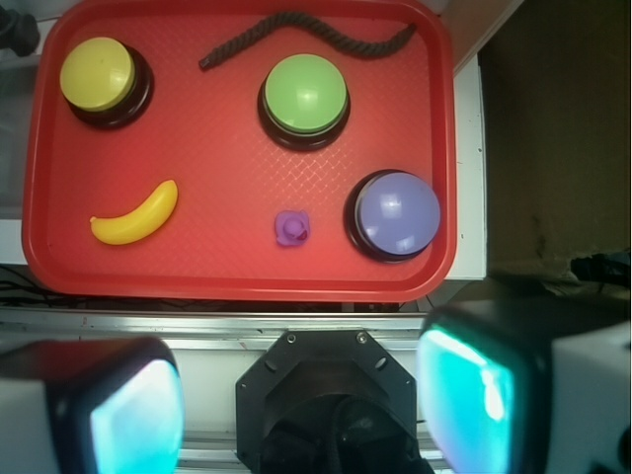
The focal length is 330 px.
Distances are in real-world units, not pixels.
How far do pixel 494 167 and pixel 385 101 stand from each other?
0.426 ft

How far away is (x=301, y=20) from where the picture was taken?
31.4cm

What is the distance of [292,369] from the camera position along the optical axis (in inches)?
10.30

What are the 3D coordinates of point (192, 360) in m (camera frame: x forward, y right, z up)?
(0.298, -0.100, -0.111)

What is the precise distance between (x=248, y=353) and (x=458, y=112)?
31.9 cm

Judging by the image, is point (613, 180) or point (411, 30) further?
point (411, 30)

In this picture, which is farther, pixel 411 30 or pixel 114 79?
pixel 411 30

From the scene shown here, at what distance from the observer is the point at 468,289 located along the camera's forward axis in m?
0.323

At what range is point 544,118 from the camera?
0.289 metres

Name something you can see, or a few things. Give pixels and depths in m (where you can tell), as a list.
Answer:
- dark rope (290, 19)
- small purple duck (291, 228): 0.284 m
- purple button (397, 213): 0.278 m
- glossy yellow toy banana (135, 213): 0.284 m
- pale green button (306, 98): 0.279 m
- red tray (237, 266): 0.303 m

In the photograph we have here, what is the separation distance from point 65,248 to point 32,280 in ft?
0.161

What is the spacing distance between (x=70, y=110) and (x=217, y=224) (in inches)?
7.55

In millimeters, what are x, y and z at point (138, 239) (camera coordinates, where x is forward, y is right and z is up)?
(290, -145, 2)

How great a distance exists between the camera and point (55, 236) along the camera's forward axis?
0.301m

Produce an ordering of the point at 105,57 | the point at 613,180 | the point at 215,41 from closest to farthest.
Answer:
the point at 613,180 < the point at 105,57 < the point at 215,41

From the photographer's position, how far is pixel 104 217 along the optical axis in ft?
0.994

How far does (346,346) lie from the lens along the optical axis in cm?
27.0

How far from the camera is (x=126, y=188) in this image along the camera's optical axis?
305 mm
